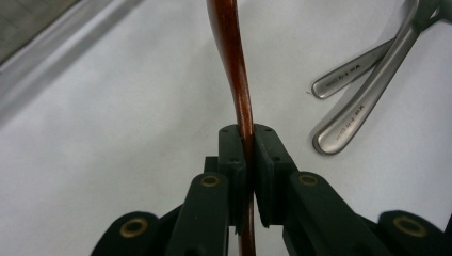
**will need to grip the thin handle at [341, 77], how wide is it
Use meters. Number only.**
0.012

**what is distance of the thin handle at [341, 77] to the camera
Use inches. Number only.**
6.0

